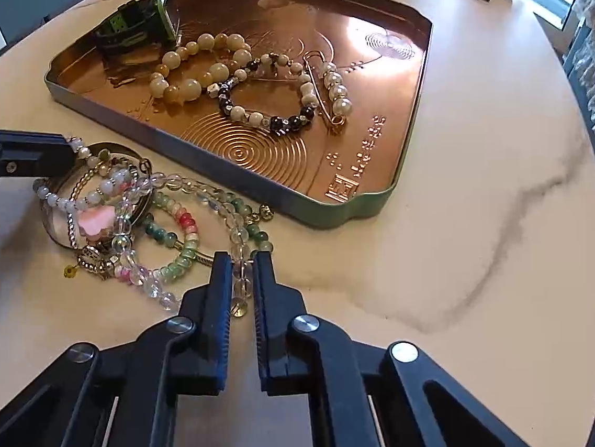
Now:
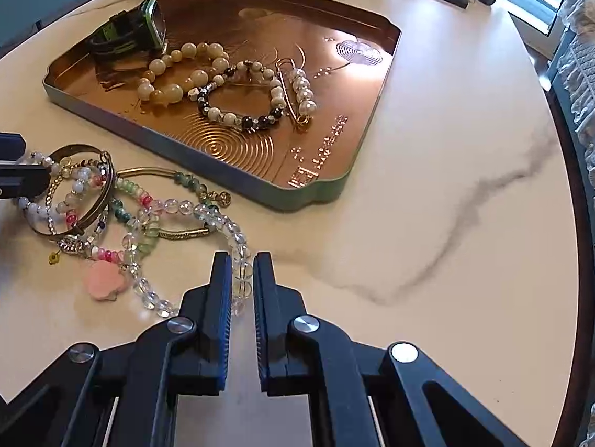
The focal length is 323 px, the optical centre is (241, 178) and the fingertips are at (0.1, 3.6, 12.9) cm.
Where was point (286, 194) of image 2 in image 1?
[325, 210]
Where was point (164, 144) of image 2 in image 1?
[180, 149]
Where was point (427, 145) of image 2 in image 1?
[467, 150]
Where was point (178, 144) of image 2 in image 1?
[196, 149]
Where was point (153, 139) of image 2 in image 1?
[167, 142]
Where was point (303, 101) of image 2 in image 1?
[337, 99]
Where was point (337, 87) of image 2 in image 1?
[371, 84]
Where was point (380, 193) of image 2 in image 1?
[424, 205]
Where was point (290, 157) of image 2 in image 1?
[325, 164]
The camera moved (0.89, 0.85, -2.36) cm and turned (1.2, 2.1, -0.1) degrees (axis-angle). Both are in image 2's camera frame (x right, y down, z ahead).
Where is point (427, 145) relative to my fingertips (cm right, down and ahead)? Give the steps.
Same point in image 1: (467, 150)
Lens distortion: too large to triangulate
Depth by eye ≈ 19.7 cm
Right of the camera ≈ 12.9 cm
Down from the camera ≈ -2.3 cm
From the fingertips = (right, down, depth) − fingertips = (12.9, -2.3, 19.7) − (0.1, 3.6, 12.9) = (12.8, -5.9, 6.8) cm
Would closing now pinch that exact spot? no
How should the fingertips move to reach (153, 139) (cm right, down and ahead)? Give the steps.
Same point in image 1: (167, 142)
Lens distortion: too large to triangulate
Depth by eye ≈ 18.3 cm
Right of the camera ≈ -5.2 cm
Down from the camera ≈ -2.3 cm
From the fingertips = (right, down, depth) − fingertips = (-5.2, -2.3, 18.3) − (0.1, 3.6, 12.9) = (-5.3, -5.9, 5.4) cm
Would closing now pinch that exact spot? no
